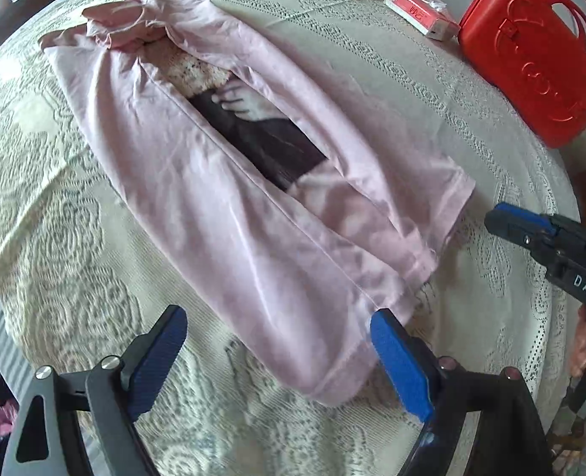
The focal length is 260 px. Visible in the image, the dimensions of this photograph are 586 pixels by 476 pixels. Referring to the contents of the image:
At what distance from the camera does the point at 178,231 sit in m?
0.155

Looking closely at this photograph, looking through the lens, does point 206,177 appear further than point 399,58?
No

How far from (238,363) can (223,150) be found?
0.140 m

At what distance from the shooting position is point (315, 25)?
10.03 inches

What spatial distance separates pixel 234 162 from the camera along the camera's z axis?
0.168m

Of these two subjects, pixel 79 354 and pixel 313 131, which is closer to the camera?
pixel 79 354

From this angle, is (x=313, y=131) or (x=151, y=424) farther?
(x=313, y=131)

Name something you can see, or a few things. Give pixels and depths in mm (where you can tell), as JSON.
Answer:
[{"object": "pink T-shirt", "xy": [234, 189], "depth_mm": 163}, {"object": "lace tablecloth", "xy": [64, 228]}, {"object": "red plastic case", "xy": [531, 62]}, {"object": "red-and-white tissue box", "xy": [421, 11]}]

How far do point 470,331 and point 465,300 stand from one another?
0.029m

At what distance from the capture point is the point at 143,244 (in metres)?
0.149

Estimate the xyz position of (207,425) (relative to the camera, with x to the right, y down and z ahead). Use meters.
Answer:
(-0.050, 0.116, 0.123)

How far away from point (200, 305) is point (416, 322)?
14.8 centimetres

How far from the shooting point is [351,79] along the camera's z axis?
0.227m

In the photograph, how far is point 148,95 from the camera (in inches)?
7.11

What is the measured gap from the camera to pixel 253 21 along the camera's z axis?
23.5 cm

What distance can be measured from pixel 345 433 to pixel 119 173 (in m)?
0.245

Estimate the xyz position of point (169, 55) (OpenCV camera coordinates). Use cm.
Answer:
(-12.5, -19.1, 19.9)

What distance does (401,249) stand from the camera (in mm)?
168
